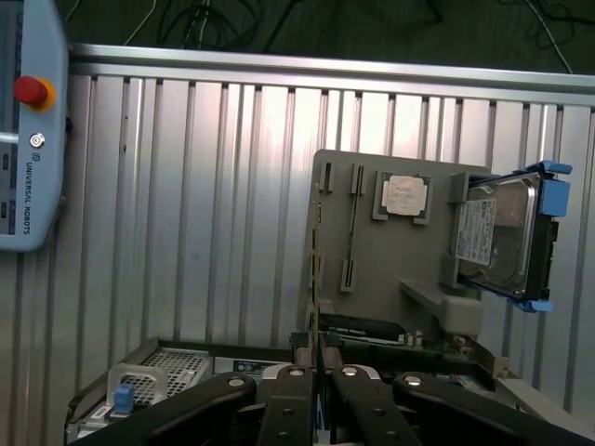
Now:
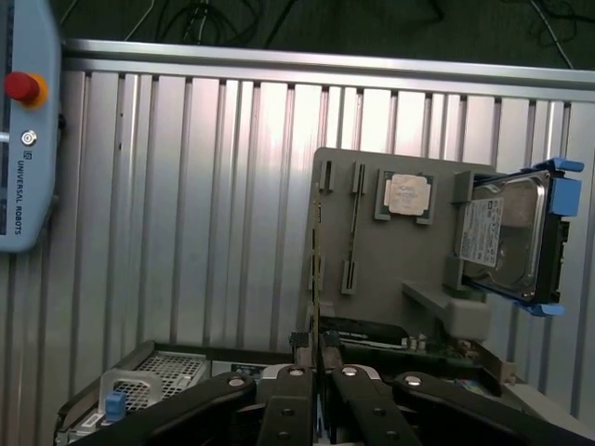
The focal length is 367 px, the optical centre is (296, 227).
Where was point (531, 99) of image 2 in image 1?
[525, 103]
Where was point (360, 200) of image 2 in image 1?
[358, 200]
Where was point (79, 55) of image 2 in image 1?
[85, 59]
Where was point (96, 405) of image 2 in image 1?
[104, 398]
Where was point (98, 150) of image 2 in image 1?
[103, 151]
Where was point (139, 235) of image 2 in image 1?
[144, 235]
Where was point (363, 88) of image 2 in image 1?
[361, 92]
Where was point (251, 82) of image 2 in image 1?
[252, 85]
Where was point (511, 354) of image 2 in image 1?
[506, 349]
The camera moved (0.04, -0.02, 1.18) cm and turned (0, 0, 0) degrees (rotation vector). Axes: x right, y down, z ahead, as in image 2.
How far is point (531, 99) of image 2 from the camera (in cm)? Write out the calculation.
Same point in image 1: (525, 103)
Lens distortion: small
Corrected for the turn = (525, 103) rotated by (0, 0, 0) degrees = (525, 103)
Parallax in x = 525 - 531 = -6 px, too small to triangulate
Depth by eye ~ 42.1 cm
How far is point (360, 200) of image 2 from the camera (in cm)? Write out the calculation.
Same point in image 1: (358, 200)
Lens distortion: small
Corrected for the turn = (358, 200) rotated by (0, 0, 0) degrees = (358, 200)
Parallax in x = 358 - 360 = -2 px, too small to triangulate
Depth by eye ~ 41.5 cm
